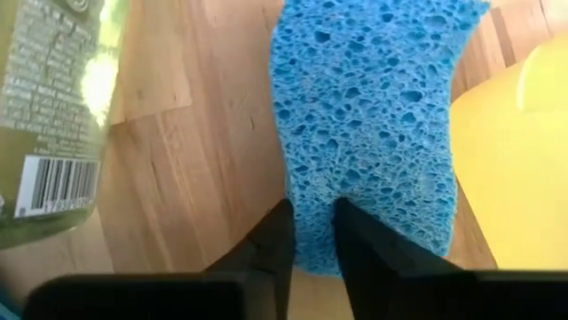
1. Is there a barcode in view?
Yes, on the left.
2. From where this photo was taken, how far away is the surface at (411, 209)?
about 9.1 cm
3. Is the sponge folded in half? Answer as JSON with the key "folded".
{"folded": false}
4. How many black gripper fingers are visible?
Two black gripper fingers are visible.
